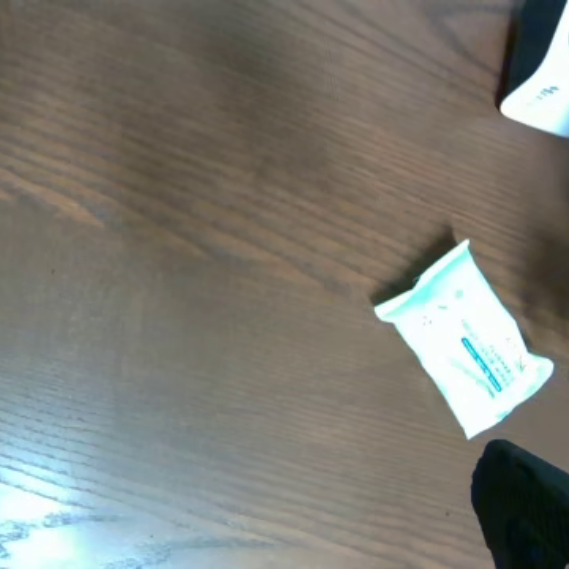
[request] In the photo, does the pale green toilet tissue pack at (452, 321) appear to the left of the hand? Reply YES or NO.
[reply] NO
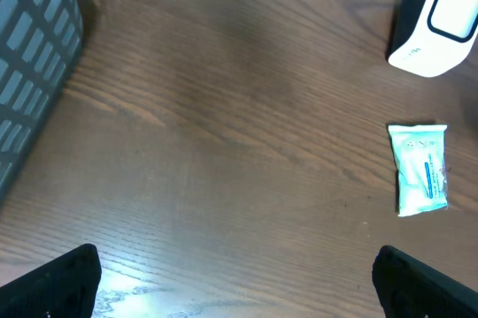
[request] In the photo, does the pale green toilet tissue pack at (416, 140) appear to the left of the hand? Reply YES or NO.
[reply] NO
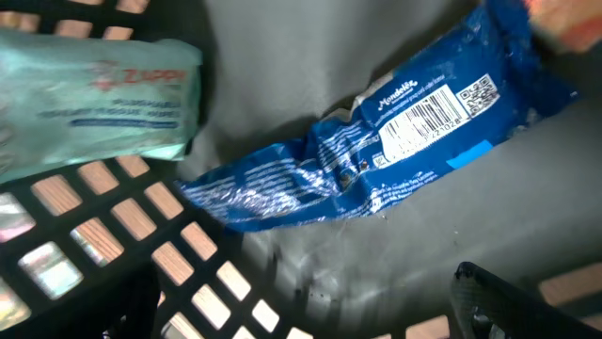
[request] In the photo, does the pale green packet at (101, 95) appear to the left of the hand? Reply YES or NO.
[reply] YES
